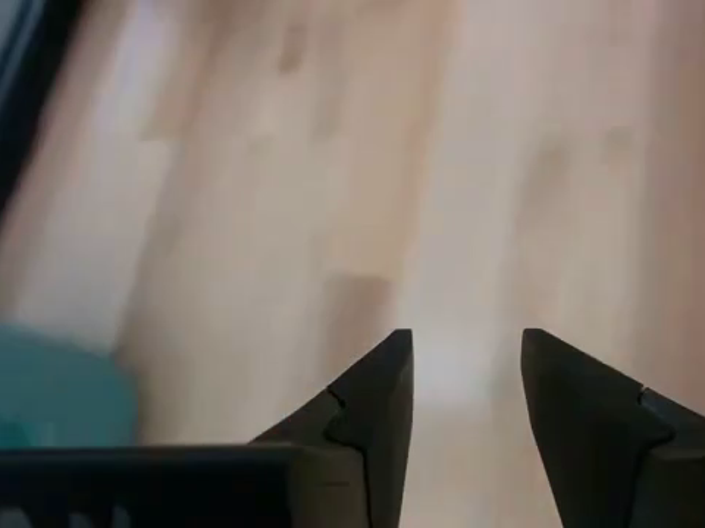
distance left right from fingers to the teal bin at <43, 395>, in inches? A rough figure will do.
left by 5 inches
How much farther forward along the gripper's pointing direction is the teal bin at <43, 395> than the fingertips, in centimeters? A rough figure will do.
3 centimeters
